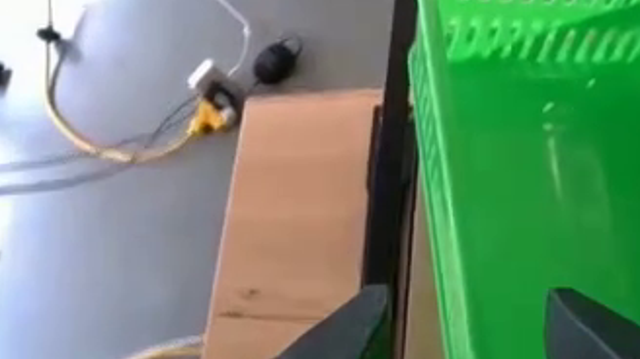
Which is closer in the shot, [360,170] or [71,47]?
[360,170]

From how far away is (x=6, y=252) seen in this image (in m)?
1.73

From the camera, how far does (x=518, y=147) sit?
226 mm

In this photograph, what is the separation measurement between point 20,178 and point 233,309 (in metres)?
1.55

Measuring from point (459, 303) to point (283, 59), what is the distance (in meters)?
1.50

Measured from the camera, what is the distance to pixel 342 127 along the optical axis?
1.507 feet

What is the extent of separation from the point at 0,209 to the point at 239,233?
1537 mm

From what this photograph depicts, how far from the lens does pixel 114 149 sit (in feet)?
5.69

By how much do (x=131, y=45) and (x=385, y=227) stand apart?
69.14 inches

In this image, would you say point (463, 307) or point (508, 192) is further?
point (508, 192)

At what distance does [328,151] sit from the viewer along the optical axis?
45.6 cm

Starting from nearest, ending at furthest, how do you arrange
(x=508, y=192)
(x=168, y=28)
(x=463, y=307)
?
(x=463, y=307), (x=508, y=192), (x=168, y=28)

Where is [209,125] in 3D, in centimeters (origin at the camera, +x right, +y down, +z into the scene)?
(-26.5, -13.1, 164.1)

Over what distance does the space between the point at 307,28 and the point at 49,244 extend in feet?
2.75

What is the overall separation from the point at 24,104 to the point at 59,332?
2.305ft

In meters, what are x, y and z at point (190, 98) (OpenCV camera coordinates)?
(-0.323, -0.205, 1.705)

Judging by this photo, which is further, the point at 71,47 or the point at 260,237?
the point at 71,47

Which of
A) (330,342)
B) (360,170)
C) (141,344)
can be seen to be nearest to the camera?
(330,342)

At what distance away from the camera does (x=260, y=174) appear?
18.53 inches

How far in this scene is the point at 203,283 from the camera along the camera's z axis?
146.8 cm

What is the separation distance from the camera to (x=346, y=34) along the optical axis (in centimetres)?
159.7

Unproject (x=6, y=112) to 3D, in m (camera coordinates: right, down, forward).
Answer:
(-0.862, -0.185, 1.933)

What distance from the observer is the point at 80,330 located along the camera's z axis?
1.54 meters
